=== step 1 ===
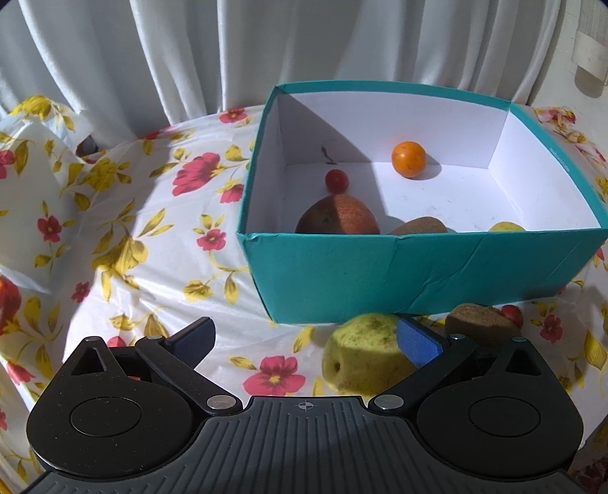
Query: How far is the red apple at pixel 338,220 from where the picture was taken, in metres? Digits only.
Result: 0.212
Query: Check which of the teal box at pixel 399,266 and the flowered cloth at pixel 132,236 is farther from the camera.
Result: flowered cloth
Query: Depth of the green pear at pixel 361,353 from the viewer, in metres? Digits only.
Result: 0.151
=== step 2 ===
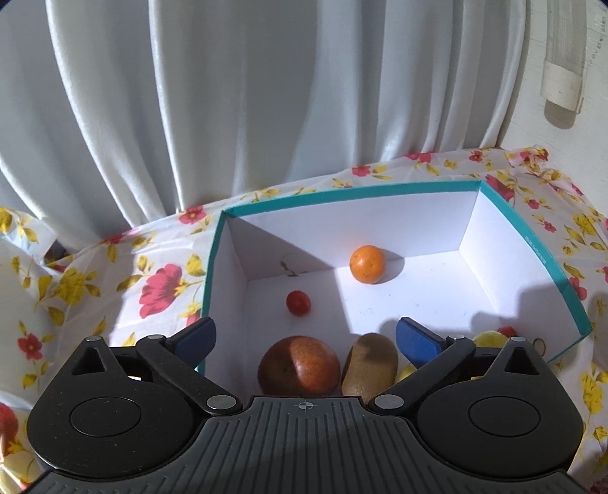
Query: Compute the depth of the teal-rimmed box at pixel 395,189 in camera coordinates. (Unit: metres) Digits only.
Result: 0.276
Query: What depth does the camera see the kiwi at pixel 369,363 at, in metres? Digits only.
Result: 0.218
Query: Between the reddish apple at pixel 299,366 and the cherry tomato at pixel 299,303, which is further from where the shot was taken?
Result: cherry tomato
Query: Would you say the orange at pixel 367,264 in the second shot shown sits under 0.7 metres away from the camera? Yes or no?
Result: yes
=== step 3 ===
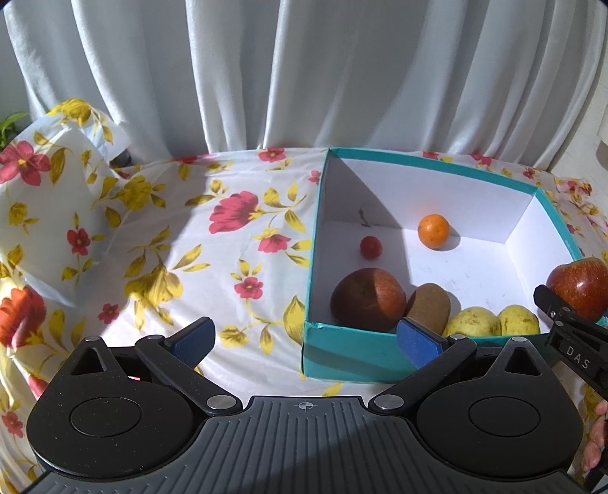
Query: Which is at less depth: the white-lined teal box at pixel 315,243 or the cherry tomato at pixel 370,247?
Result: white-lined teal box
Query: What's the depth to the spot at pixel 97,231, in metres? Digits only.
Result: 0.331
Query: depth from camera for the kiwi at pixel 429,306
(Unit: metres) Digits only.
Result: 0.247
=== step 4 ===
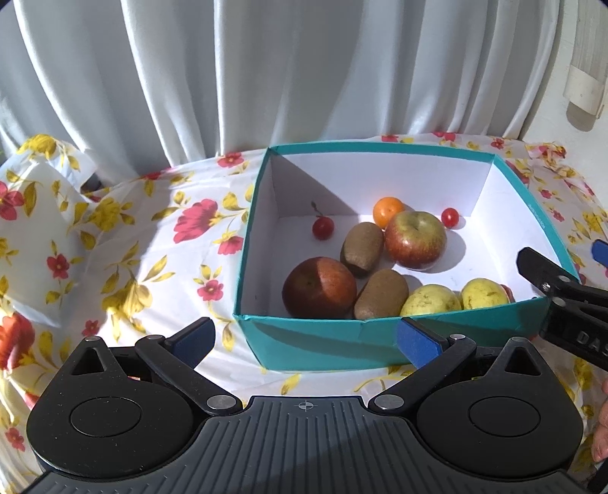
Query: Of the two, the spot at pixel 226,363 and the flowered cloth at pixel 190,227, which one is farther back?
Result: flowered cloth at pixel 190,227
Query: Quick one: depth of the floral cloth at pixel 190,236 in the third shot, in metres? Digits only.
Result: 0.353
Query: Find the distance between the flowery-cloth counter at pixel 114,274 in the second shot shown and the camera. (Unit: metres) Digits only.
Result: 0.372
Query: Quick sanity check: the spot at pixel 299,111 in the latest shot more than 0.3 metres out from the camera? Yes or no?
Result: yes
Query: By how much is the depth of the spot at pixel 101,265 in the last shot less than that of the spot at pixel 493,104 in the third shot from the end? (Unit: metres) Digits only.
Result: 0.145
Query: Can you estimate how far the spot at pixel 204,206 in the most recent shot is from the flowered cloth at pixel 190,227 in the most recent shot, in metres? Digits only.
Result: 0.046
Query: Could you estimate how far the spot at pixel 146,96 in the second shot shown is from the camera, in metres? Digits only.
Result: 0.301
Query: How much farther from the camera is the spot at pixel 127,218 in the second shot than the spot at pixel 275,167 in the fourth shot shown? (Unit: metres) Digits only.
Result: 0.078
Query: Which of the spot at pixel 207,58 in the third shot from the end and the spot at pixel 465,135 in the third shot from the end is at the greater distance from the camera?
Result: spot at pixel 465,135 in the third shot from the end
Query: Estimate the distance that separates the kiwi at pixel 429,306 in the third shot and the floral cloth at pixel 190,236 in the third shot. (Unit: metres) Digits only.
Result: 0.297
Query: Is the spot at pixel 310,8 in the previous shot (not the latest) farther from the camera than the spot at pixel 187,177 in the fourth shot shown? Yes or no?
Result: no
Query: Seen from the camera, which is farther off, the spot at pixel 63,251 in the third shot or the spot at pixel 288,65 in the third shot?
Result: spot at pixel 288,65 in the third shot
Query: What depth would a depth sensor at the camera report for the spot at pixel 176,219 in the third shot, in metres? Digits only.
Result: 0.374
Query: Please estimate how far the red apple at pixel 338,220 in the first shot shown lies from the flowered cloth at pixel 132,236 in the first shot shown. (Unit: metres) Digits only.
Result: 0.245
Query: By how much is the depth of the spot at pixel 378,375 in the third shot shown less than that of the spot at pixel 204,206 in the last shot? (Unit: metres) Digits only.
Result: 0.196
